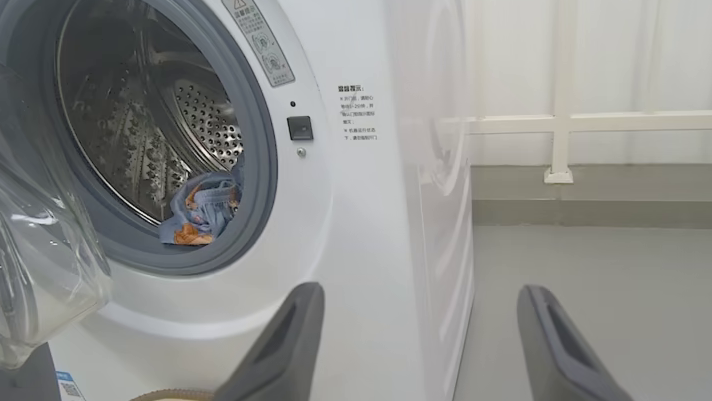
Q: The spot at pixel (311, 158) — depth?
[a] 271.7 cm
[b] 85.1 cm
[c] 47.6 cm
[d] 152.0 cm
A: [c]
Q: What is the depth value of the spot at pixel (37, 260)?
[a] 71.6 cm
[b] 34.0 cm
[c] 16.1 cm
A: [b]
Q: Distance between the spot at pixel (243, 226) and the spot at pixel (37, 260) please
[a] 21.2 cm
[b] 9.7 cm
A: [a]
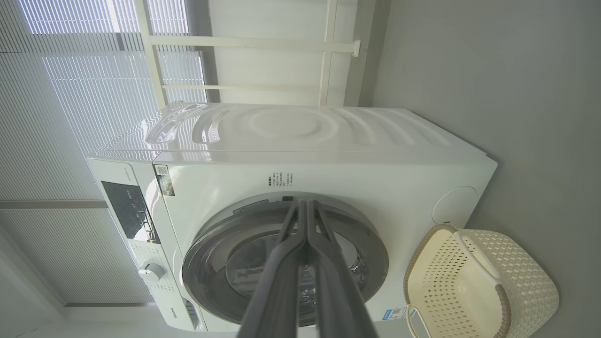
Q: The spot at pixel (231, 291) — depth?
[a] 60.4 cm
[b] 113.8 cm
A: [a]
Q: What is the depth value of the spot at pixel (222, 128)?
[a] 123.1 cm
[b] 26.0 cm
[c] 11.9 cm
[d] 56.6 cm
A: [d]
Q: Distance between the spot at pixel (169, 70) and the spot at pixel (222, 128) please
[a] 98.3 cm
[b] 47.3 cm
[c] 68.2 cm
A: [a]
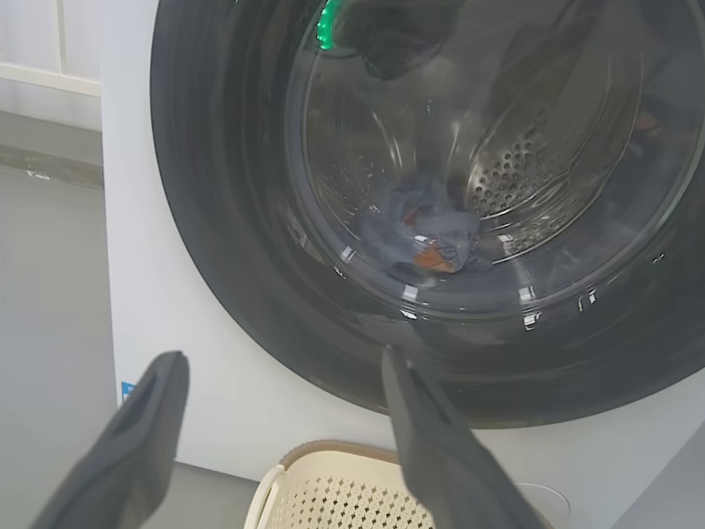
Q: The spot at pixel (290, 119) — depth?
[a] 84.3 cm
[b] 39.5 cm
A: [b]
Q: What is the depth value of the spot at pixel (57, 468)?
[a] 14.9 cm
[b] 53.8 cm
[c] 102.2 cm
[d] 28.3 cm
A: [b]
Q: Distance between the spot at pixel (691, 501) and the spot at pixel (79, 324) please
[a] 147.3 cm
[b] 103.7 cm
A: [b]
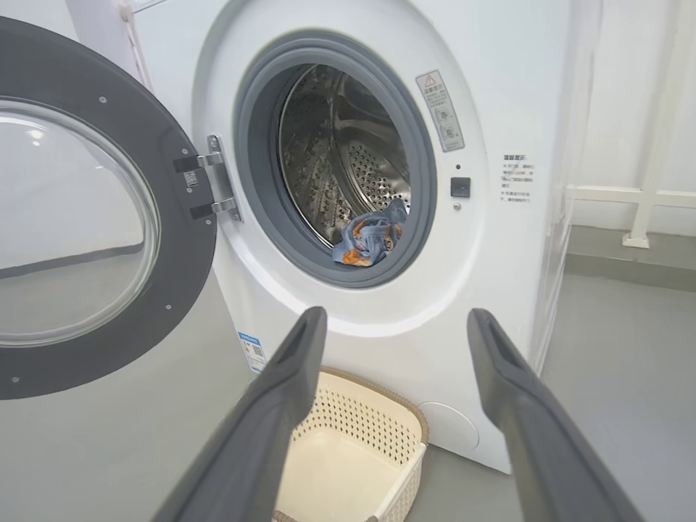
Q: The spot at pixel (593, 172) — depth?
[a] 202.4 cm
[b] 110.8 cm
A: [b]
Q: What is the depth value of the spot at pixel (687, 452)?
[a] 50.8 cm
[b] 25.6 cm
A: [a]
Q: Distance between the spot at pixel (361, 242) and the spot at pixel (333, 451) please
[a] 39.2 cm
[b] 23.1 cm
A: [a]
